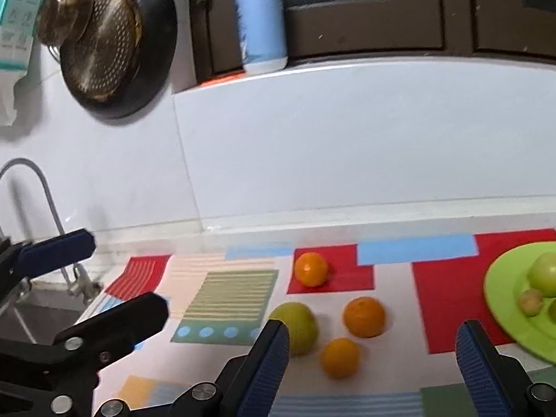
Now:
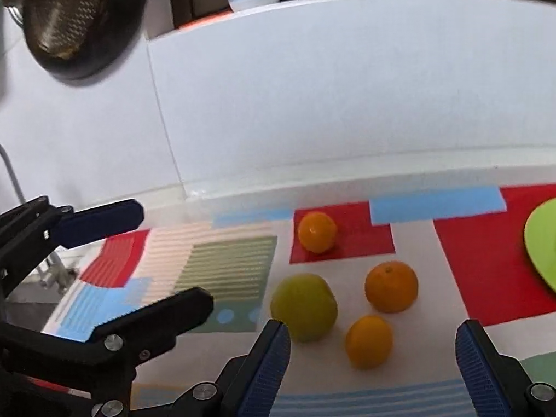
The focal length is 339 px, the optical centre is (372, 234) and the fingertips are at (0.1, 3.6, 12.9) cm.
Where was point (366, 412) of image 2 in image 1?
[332, 412]
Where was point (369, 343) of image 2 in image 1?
[339, 359]
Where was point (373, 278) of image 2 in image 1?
[349, 309]
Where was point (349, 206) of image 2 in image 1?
[341, 248]
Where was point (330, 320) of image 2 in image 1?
[311, 341]
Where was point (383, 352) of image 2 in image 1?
[351, 367]
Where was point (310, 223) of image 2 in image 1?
[305, 261]
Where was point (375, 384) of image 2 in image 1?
[343, 391]
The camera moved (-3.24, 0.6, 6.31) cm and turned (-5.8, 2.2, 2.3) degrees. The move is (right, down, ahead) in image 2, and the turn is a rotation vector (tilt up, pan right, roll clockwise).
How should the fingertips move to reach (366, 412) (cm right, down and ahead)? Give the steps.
Same point in image 1: (332, 412)
Lens distortion: too large to triangulate
Estimated depth ≈ 19.3 cm
Right of the camera ≈ -0.4 cm
Down from the camera ≈ 11.3 cm
From the fingertips = (right, down, depth) - fingertips = (-0.4, 11.3, 19.3) - (0.1, 3.6, 12.9) = (-0.5, 7.7, 6.4) cm
Is that point where the fingertips would close? no
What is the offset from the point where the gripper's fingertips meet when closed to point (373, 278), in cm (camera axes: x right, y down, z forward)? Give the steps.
Same point in image 1: (349, 309)
Lens distortion: small
With the camera's turn undone = (349, 309) rotated by (5.8, -2.2, -2.3) degrees = (339, 275)
Parallax in x = 339 - 373 = -34 px
Pixels from centre = 339 - 372 = -33 px
Depth = (focal length · move right - pixels from centre · move ahead) / parallax = (339 · (-3.24) - (-33) · 6.31) / (-34) = (-1098.36 - (-208.23)) / (-34) = -890.13 / (-34) = 26.2 cm
Right of the camera = (x - centre x) · depth / focal length = (373 - 372) · 26.2 / 339 = 0.1 cm
Down from the camera = (y - centre y) · depth / focal length = (278 - 234) · 26.2 / 339 = 3.4 cm
From the fingertips = (right, down, depth) - fingertips = (0.1, 3.4, 26.2) - (0.1, 3.6, 12.9) = (0.0, -0.2, 13.3) cm
Is that point where the fingertips would close? no
